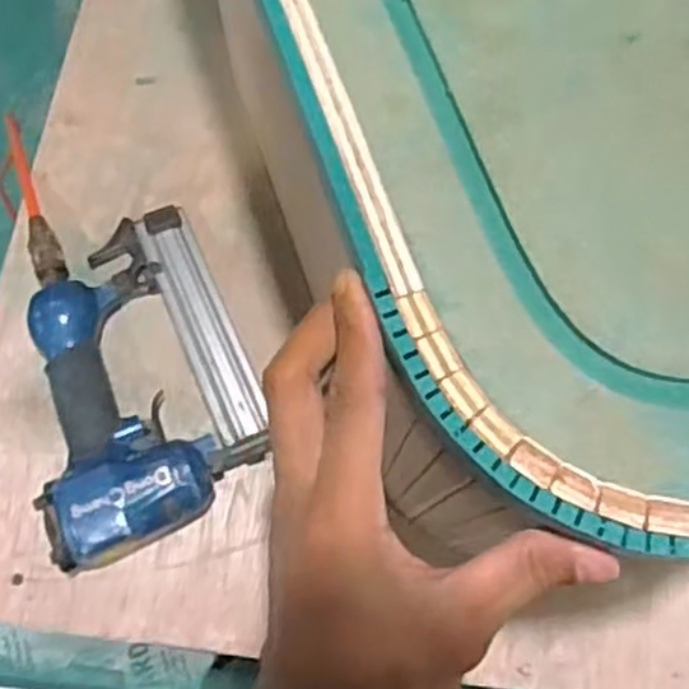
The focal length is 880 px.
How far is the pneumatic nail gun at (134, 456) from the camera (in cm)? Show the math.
Endpoints: (150, 211), (150, 544)
True size: about 24.1 cm
Apparent size = 544 - 211 = 333 px
Depth = focal length * true size / apparent size = 880 * 24.1 / 333 = 63.7 cm
